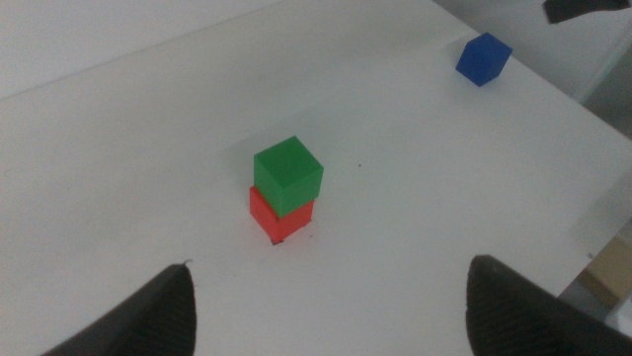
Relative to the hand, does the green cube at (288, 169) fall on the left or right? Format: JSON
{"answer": "left"}

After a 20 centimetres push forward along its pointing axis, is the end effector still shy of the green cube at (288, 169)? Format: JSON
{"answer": true}

